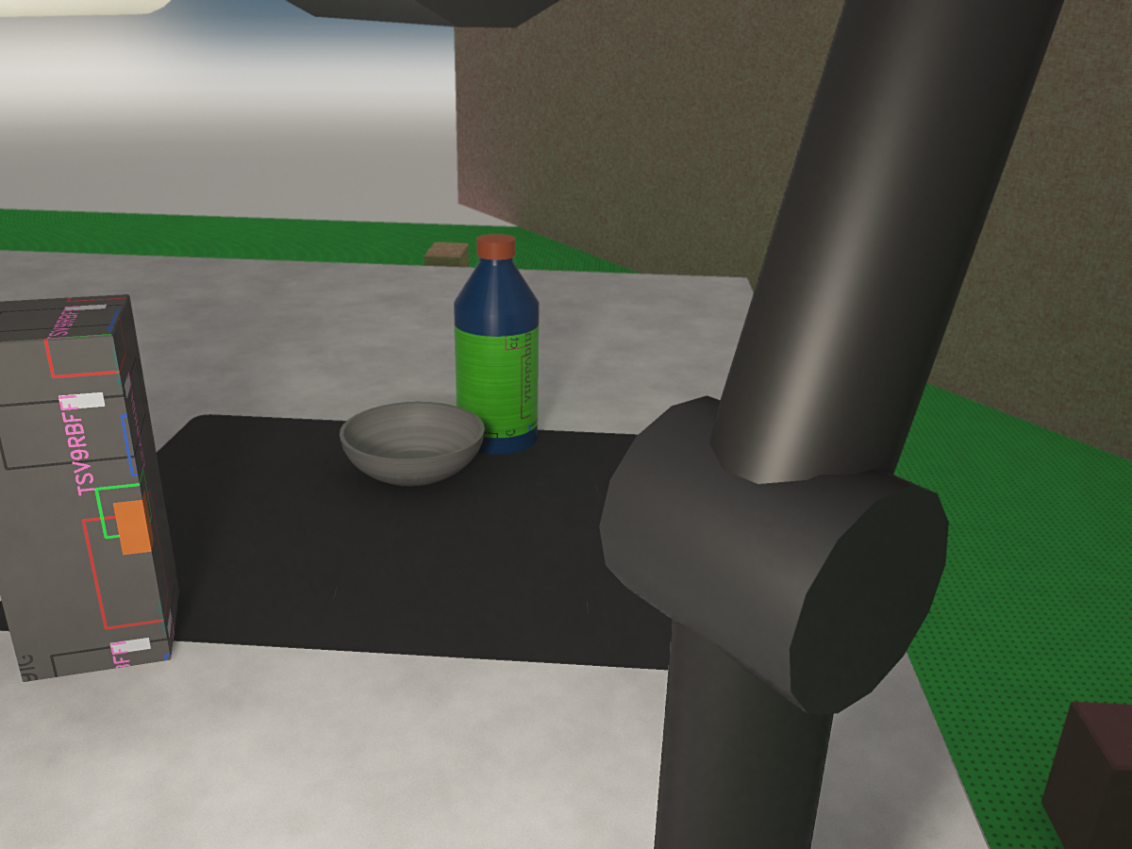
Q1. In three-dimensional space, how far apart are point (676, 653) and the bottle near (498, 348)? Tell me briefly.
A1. The distance is about 0.486 m.

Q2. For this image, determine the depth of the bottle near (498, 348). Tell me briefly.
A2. The depth is 0.753 m.

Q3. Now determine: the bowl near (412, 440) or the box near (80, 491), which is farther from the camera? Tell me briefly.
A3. That would be the bowl.

